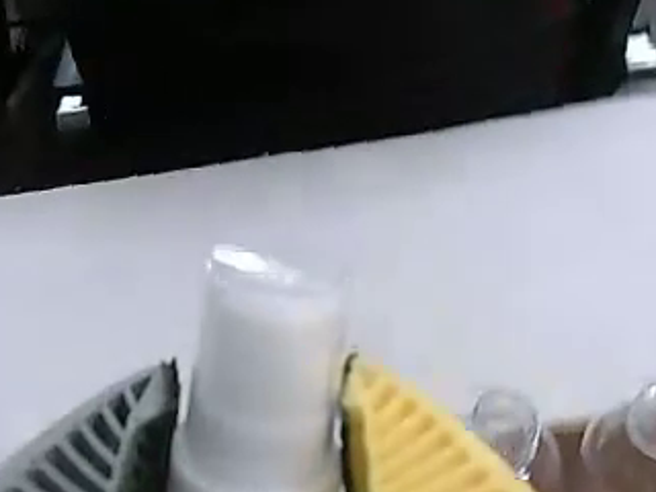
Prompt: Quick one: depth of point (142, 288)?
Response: 40.7 centimeters

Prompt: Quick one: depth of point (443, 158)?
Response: 45.3 centimeters

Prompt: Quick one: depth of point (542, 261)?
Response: 41.9 centimeters

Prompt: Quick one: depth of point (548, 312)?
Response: 40.4 centimeters

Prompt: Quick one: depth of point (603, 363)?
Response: 39.1 centimeters

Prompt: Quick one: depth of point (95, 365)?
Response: 38.3 centimeters

